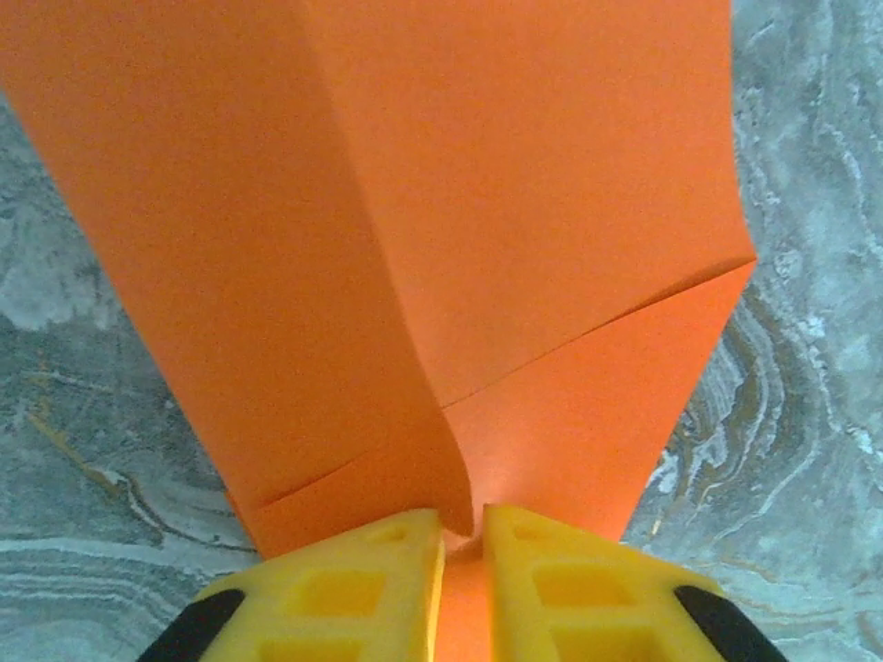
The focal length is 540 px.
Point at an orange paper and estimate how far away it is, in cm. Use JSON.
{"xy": [424, 247], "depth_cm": 7.9}
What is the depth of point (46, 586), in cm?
7.7
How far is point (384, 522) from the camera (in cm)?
8.2
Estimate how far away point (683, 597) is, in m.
0.06
